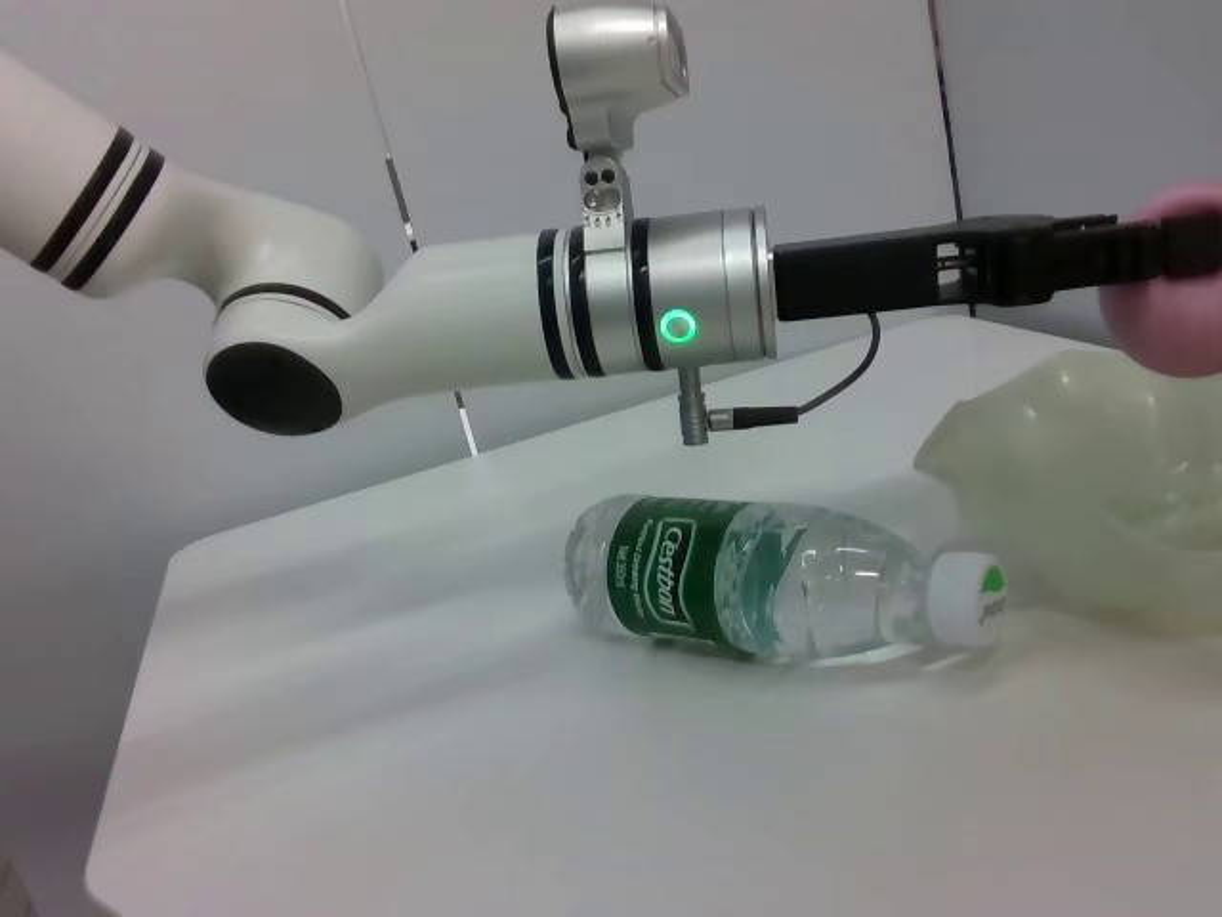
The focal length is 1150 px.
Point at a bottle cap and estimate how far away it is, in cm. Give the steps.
Location: (965, 593)
Opposite edges: (966, 553), (966, 646)
Apparent size = 646 - 553 = 93 px
Actual size ≈ 3.2 cm
Distance = focal length · actual size / apparent size = 1150 · 3.2 / 93 = 39.6 cm
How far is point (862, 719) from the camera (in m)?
0.408
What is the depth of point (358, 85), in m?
0.770
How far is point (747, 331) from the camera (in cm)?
41.0
